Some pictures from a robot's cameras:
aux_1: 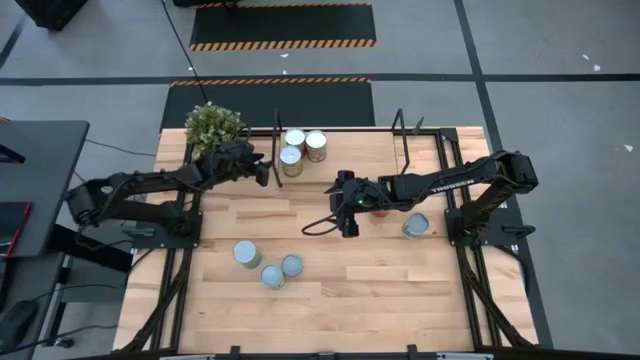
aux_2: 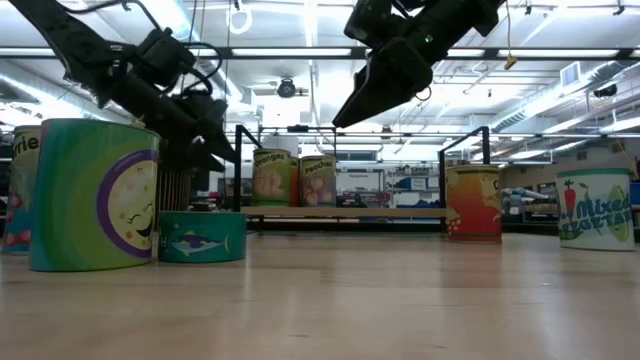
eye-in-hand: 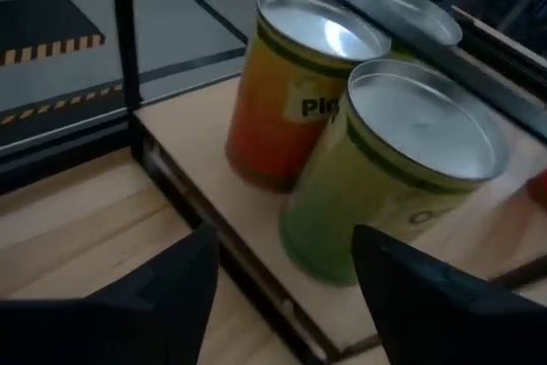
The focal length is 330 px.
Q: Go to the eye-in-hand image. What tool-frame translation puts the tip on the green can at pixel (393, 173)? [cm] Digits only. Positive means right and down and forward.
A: (3.6, -2.0, 1.5)
